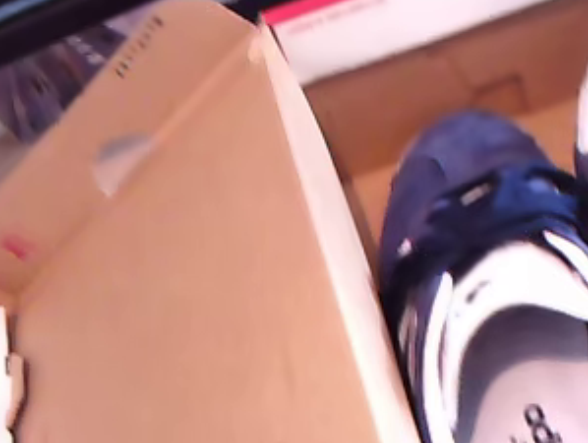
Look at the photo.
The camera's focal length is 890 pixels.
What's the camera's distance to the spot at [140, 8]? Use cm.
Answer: 48.9 cm
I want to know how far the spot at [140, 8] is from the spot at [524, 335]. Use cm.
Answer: 26.6 cm
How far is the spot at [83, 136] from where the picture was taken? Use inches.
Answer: 18.1 in
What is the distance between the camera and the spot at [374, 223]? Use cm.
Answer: 46.9 cm
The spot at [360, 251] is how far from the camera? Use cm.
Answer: 35.3 cm
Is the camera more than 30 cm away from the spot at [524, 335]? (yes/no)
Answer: yes
